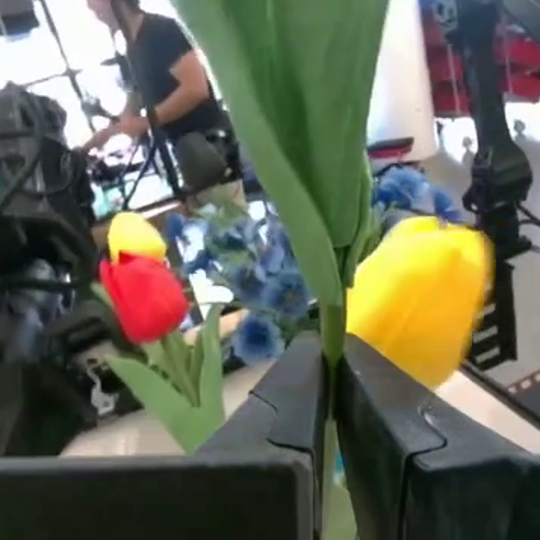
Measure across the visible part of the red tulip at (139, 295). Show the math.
Physical size ≈ 3.1 cm
Edges: (114, 307), (175, 279)
Apparent size = √((175 - 114)² + (307 - 279)²) = 67 px
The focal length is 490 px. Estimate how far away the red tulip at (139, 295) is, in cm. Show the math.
Depth = focal length · physical size / apparent size = 490 · 3.1 / 67 = 22.7 cm
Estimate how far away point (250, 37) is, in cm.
7.7
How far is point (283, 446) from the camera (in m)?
0.060
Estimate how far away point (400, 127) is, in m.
4.244
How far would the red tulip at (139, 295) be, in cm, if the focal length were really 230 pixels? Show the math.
Depth = focal length · physical size / apparent size = 230 · 3.1 / 67 = 10.6 cm
